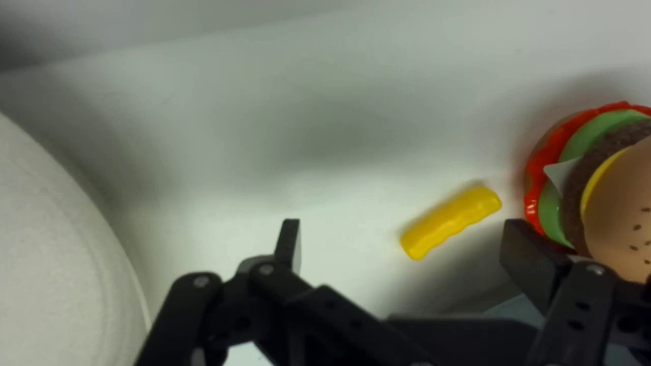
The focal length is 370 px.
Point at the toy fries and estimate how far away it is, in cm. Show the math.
Pixel: (450, 222)
Edges: (404, 249), (494, 192)
Apparent size = √((494 - 404)² + (249 - 192)²) = 107 px
Actual size ≈ 5.3 cm
Depth = focal length × actual size / apparent size = 370 × 5.3 / 107 = 18.3 cm
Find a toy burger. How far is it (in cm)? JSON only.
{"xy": [618, 208], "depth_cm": 14.0}
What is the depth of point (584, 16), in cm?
16.7
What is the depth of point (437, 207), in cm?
19.4
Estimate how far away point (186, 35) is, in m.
0.155
